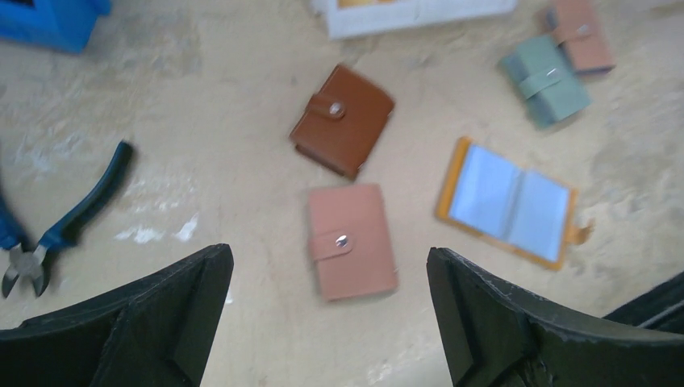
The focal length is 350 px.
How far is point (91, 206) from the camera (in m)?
0.30
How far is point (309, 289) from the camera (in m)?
0.34
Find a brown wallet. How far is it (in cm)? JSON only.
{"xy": [338, 129], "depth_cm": 36.0}
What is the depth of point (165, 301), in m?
0.09
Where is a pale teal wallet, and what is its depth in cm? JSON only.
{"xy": [537, 68], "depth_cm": 41.6}
